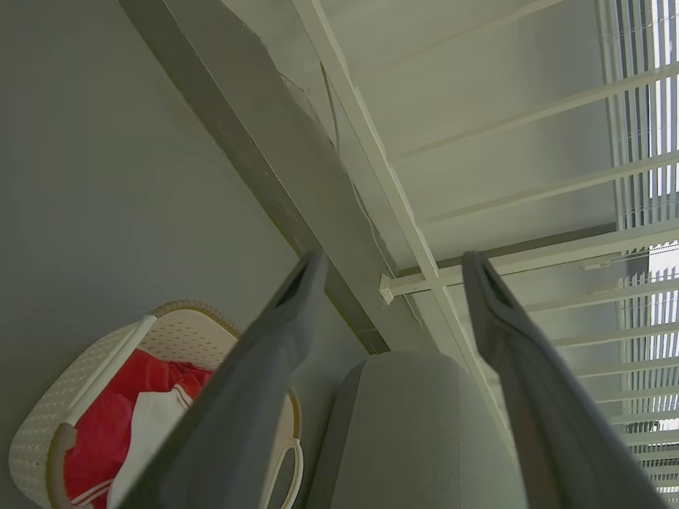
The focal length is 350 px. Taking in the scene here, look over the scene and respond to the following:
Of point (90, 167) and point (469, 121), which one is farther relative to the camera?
point (469, 121)

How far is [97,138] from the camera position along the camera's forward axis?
0.494 m

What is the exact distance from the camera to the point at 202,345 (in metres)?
0.466

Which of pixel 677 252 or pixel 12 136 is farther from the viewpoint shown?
pixel 677 252

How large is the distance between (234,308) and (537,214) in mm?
853

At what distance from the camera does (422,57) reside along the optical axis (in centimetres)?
61.2

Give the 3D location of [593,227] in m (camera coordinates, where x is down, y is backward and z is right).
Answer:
(-0.077, -0.918, 0.741)

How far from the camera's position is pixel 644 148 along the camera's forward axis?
2.300 feet

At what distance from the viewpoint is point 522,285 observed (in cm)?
109.2

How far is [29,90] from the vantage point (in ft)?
1.416

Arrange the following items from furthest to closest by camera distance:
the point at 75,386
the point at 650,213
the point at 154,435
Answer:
the point at 650,213 > the point at 154,435 > the point at 75,386

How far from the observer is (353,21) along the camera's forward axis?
0.778 meters

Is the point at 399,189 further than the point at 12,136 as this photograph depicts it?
Yes

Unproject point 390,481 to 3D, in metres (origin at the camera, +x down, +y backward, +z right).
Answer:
(0.366, -0.550, 0.082)

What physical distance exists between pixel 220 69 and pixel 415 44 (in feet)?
1.513

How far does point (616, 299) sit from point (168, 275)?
112.9 centimetres

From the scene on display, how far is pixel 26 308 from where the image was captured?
38.9 cm

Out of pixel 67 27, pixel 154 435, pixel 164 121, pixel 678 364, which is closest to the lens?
pixel 154 435

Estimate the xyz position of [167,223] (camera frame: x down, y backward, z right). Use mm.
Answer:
(-50, -561, -265)

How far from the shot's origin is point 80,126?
47.6cm

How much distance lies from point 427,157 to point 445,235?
0.884 ft

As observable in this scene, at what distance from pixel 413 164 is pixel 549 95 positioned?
1.301 feet

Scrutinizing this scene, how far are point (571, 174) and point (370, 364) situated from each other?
767mm
